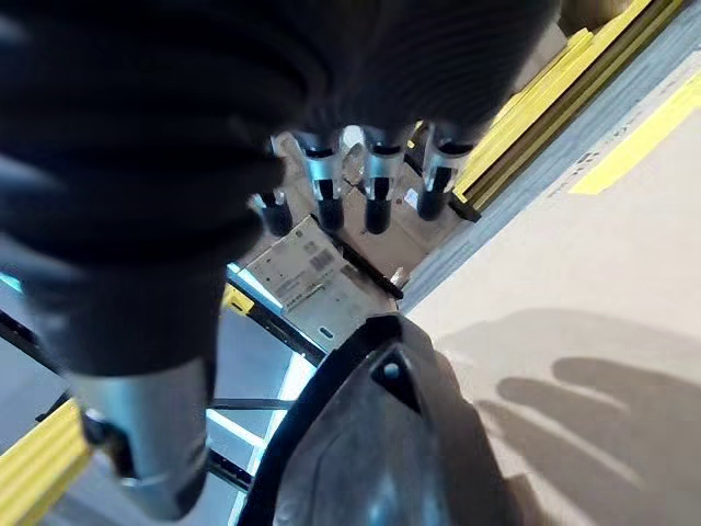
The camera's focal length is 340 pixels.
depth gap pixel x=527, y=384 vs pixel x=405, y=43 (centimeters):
4.6
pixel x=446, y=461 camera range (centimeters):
8.2
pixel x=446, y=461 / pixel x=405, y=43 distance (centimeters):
10.6
